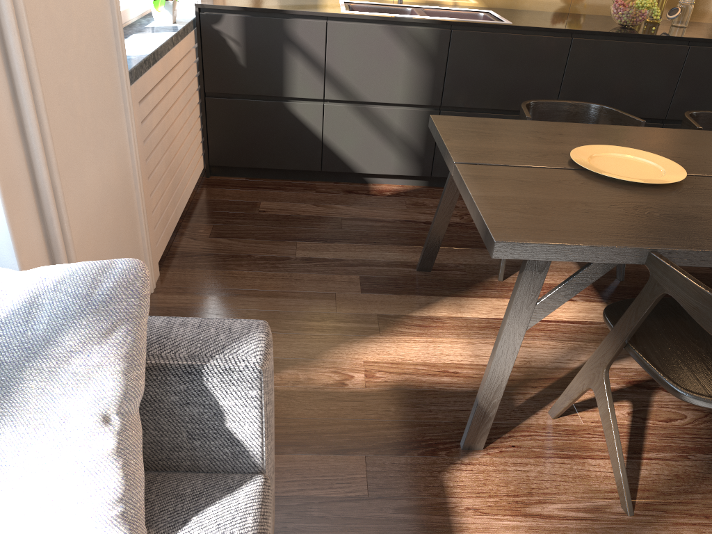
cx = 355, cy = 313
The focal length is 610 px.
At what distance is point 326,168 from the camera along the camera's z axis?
3473 mm

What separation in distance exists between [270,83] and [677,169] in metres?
2.07

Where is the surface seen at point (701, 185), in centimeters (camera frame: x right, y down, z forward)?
(106, -39, 188)

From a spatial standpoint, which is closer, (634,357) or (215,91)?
(634,357)

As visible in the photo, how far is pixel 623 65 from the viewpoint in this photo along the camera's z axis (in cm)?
323

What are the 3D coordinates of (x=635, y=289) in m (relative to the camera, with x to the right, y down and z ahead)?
(1.23, -0.10, 2.71)

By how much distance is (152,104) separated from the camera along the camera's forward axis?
2.35m

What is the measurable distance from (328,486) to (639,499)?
860 millimetres

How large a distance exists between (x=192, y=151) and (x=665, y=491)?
257 centimetres

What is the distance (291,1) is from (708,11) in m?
2.55

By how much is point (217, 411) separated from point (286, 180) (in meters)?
2.61

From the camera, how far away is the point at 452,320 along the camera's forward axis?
2405 millimetres

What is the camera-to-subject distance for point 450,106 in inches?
130

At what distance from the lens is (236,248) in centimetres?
279

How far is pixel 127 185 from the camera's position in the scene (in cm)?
210

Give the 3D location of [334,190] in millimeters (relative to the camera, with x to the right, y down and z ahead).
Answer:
(-119, -690, 3450)

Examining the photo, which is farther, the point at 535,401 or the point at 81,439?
the point at 535,401

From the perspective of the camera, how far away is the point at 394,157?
11.3ft

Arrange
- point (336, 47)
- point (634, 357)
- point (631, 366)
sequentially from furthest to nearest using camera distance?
1. point (336, 47)
2. point (631, 366)
3. point (634, 357)

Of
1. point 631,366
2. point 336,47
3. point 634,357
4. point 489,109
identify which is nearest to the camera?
point 634,357

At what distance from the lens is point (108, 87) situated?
187 cm

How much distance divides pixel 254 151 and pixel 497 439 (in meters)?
2.23

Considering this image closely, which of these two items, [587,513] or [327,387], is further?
[327,387]
